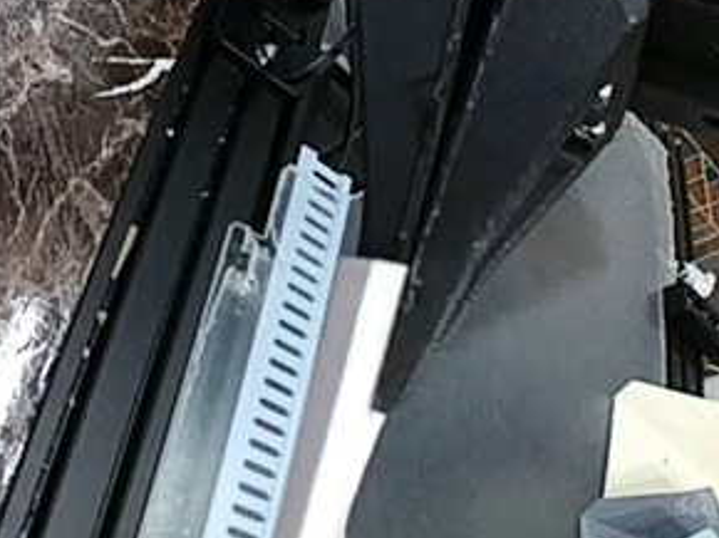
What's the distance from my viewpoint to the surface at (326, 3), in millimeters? 514 millimeters
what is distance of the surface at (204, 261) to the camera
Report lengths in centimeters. 40.5 centimeters
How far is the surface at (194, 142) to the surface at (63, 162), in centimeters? 7.8 centimeters
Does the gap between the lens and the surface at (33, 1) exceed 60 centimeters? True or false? false
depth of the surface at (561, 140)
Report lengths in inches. 5.0 inches
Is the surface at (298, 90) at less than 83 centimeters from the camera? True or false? true
